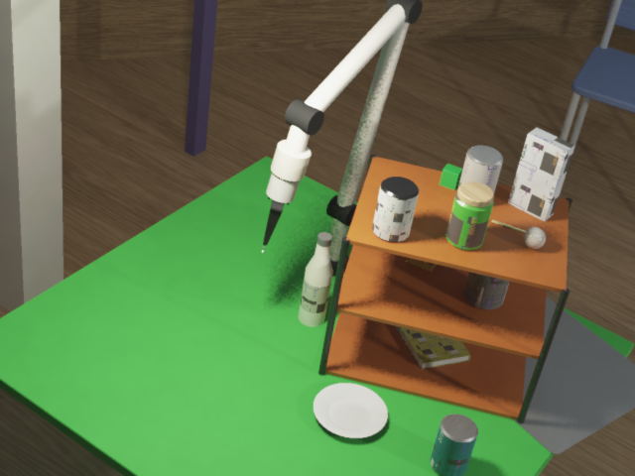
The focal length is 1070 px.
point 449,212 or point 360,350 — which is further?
point 360,350

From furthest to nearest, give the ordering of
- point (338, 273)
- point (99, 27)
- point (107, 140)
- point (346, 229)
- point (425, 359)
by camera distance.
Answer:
point (99, 27) > point (107, 140) > point (346, 229) > point (425, 359) > point (338, 273)

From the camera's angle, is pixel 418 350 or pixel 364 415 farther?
pixel 418 350

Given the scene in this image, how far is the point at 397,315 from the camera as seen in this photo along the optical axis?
217.2cm

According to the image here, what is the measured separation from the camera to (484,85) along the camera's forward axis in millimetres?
4750

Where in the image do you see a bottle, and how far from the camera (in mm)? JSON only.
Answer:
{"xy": [317, 284], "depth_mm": 2319}

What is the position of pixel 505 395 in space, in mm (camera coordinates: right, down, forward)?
(400, 334, 2280)

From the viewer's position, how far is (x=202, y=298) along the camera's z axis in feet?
7.940

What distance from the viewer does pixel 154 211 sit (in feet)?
12.084

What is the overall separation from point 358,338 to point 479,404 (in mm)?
302

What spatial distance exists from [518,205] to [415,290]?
276mm

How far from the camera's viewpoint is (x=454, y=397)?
2.256 metres

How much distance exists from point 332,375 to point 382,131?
7.150ft

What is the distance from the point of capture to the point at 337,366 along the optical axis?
2.284 m

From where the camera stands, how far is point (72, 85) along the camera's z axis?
4288mm

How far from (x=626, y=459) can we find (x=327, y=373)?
3.907 feet

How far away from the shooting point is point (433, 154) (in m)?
4.226

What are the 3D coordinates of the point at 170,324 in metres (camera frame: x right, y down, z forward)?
(-0.321, 0.189, 2.337)
